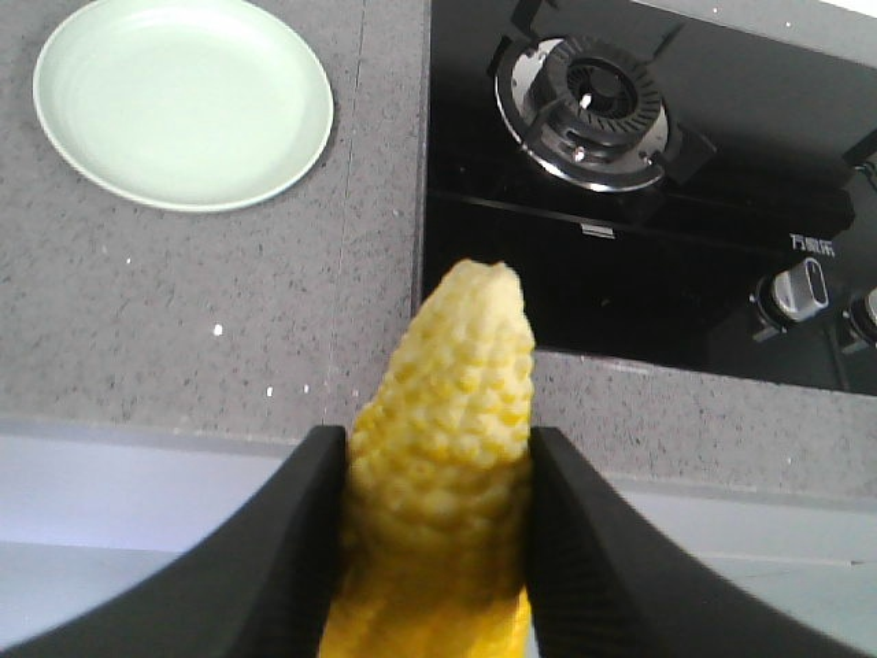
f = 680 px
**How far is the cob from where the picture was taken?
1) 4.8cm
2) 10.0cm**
2)

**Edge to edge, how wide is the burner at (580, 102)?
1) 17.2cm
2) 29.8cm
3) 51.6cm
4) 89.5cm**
1)

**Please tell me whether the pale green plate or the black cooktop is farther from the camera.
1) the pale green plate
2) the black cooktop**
2)

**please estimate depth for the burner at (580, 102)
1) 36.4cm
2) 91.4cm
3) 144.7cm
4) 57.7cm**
4)

